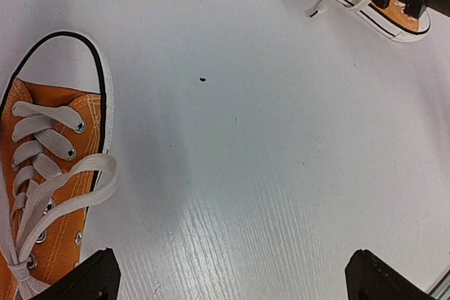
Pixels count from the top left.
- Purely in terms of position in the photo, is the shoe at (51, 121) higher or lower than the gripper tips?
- In the photo, the shoe at (51, 121) appears higher than the gripper tips.
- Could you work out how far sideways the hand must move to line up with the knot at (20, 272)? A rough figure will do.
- Maybe 11 cm left.
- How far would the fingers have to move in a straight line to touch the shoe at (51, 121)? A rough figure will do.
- 13 cm.
